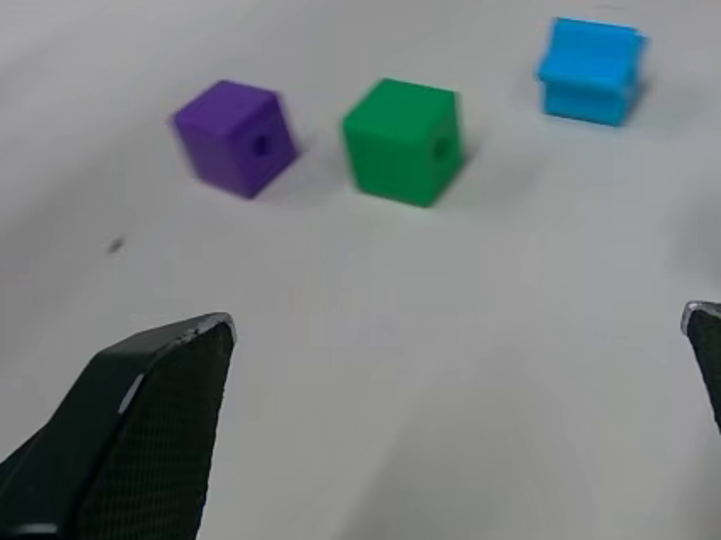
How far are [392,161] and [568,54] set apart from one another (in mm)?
70

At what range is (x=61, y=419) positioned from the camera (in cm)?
6.7

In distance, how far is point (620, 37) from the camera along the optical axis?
0.689 feet

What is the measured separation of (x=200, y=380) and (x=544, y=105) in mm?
179

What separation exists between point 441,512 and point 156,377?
0.288 feet

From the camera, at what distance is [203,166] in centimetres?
23.3

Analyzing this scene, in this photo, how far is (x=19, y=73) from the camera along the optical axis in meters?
0.341

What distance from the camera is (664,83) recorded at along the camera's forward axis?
9.08 inches

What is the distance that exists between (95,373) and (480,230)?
14.5 centimetres

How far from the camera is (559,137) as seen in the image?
0.222m

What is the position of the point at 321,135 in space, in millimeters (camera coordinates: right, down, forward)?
(-14, -50, 250)

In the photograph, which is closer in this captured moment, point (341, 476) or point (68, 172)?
point (341, 476)

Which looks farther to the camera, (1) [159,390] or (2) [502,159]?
(2) [502,159]

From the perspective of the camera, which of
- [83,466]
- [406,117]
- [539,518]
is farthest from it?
[406,117]

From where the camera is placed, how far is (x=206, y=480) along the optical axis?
0.090 metres

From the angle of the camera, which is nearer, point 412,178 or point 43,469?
point 43,469

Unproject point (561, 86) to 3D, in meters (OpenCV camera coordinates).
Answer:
(0.066, -0.060, 0.215)

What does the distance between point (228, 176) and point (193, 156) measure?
0.60 inches

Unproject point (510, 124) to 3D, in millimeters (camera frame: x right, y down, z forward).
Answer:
(53, -52, 233)

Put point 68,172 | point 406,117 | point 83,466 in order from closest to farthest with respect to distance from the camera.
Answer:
1. point 83,466
2. point 406,117
3. point 68,172

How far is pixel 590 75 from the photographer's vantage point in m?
0.208

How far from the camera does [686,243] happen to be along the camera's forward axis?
0.588ft

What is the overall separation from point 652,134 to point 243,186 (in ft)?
0.451
